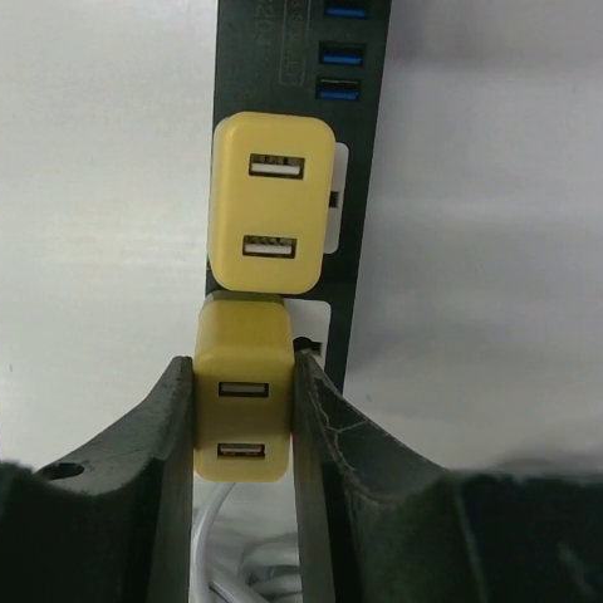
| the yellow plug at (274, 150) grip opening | 27 millimeters. |
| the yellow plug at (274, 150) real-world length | 41 millimeters. |
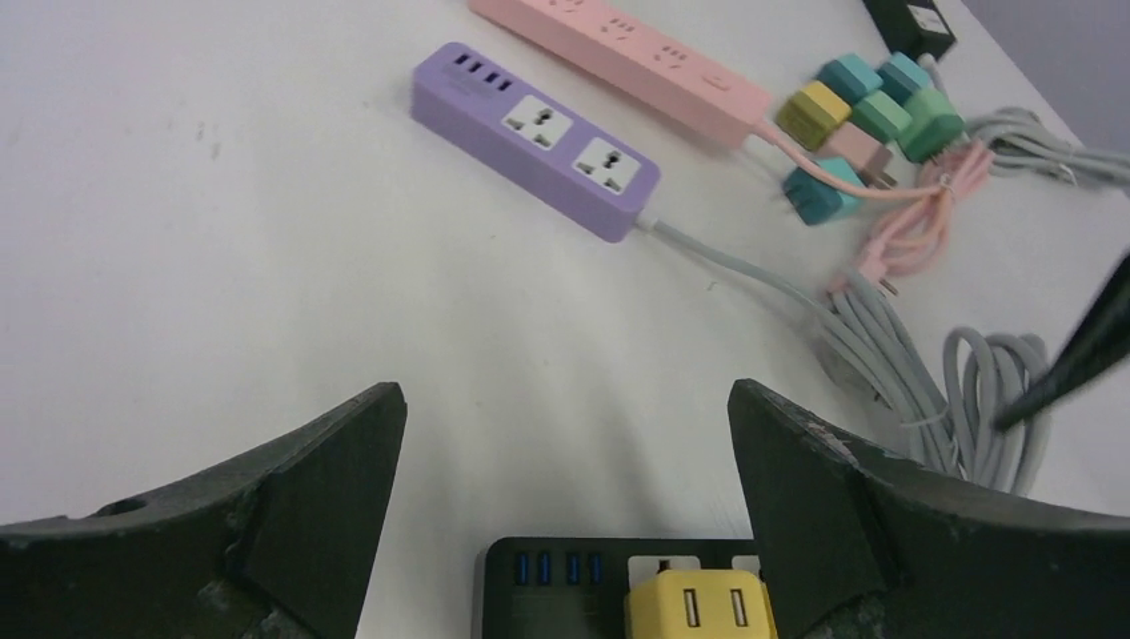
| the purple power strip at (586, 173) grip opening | 56 millimeters. |
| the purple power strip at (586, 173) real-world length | 157 millimeters. |
